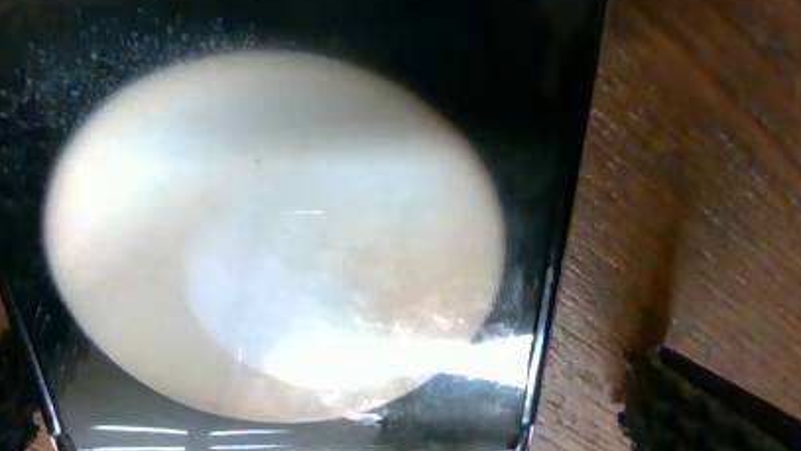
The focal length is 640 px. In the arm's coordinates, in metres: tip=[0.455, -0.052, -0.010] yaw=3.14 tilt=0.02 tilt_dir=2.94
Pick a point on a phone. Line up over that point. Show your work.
Phone: at (256, 32)
Going straight down, the gripper lands at: (337, 379)
Offset right in the picture ≈ -0.008 m
Offset up in the picture ≈ 0.054 m
Picture right, in the arm's axes = (cos(yaw), sin(yaw)) = (cos(3.14), sin(3.14)) = (-1.000, 0.002)
Picture up, in the arm's axes = (-sin(yaw), cos(yaw)) = (-0.002, -1.000)
Move = offset right × picture right + offset up × picture up = -0.008 × (-1.000, 0.002) + 0.054 × (-0.002, -1.000) = (0.008, -0.054) m
Target = tip + move = (0.455, -0.052) + (0.008, -0.054) = (0.463, -0.106) m
Length of the move = √(0.008² + (-0.054)²) = 0.055 m
Lined up already (within 0.02 m)? 0.055 ≥ 0.02, so no
